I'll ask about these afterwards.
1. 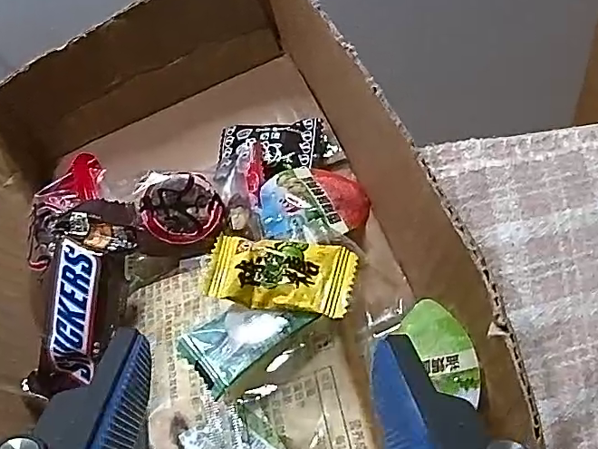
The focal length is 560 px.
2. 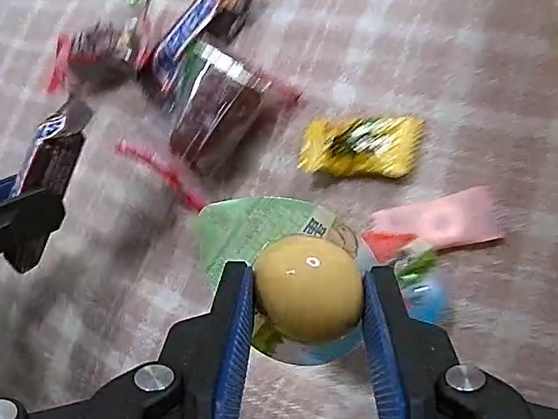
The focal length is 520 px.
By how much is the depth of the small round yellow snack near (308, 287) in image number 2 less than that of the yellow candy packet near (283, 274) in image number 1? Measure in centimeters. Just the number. 6.4
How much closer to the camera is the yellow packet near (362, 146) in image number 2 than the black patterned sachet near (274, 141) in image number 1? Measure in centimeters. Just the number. 4.1
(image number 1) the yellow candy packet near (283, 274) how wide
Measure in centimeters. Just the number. 2.3
